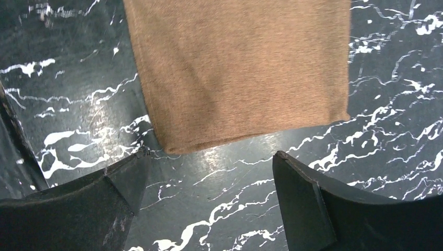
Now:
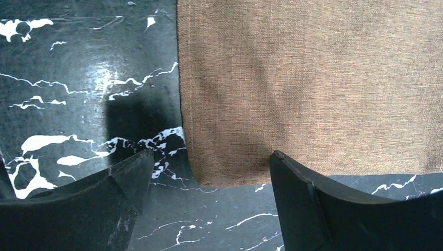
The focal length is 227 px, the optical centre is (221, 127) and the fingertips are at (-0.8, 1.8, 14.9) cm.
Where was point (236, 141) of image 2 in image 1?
[185, 118]
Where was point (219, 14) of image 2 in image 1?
[158, 40]
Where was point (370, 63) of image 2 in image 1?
[267, 53]
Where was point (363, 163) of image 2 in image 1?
[278, 120]
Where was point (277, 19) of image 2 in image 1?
[195, 36]
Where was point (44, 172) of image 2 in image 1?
[60, 158]
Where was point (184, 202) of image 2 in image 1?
[159, 168]
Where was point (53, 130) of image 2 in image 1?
[63, 128]
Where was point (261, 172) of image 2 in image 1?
[206, 136]
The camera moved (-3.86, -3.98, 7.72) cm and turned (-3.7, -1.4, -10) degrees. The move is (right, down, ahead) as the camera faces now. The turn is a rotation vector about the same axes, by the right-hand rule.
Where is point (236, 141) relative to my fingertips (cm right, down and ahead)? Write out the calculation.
Match in image 1: (185, 118)
Lens distortion: small
With the camera's turn undone = (185, 118) rotated by (3.7, 1.4, 10) degrees = (194, 98)
Disparity in y = 98 - 141 = -43 px
Pixels from centre = 98 - 127 = -29 px
Depth = (focal length × move down - pixels from centre × move ahead) / disparity = (227 × (-3.98) - (-29) × 7.72) / (-43) = (-903.46 - (-223.88)) / (-43) = -679.58 / (-43) = 15.8 cm
Right of the camera = (x - centre x) × depth / focal length = (236 - 221) × 15.8 / 227 = 1.0 cm
Down from the camera = (y - centre y) × depth / focal length = (141 - 127) × 15.8 / 227 = 1.0 cm
Offset = (right, down, depth) - fingertips = (1.0, 1.0, 15.8) - (-0.8, 1.8, 14.9) = (1.8, -0.8, 0.9) cm
Would the fingertips close on that exact spot? maybe
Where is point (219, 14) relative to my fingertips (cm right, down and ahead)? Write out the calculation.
Match in image 1: (158, 40)
Lens distortion: small
With the camera's turn undone = (158, 40) rotated by (3.7, 1.4, 10) degrees = (180, 14)
Disparity in x = 180 - 219 = -39 px
Pixels from centre = 180 - 221 = -41 px
Depth = (focal length × move right - pixels from centre × move ahead) / disparity = (227 × (-3.86) - (-41) × 7.72) / (-39) = (-876.22 - (-316.52)) / (-39) = -559.7 / (-39) = 14.4 cm
Right of the camera = (x - centre x) × depth / focal length = (219 - 221) × 14.4 / 227 = -0.1 cm
Down from the camera = (y - centre y) × depth / focal length = (14 - 127) × 14.4 / 227 = -7.2 cm
Offset = (right, down, depth) - fingertips = (-0.1, -7.2, 14.4) - (-0.8, 1.8, 14.9) = (0.7, -9.0, -0.5) cm
Would the fingertips close on that exact spot? no
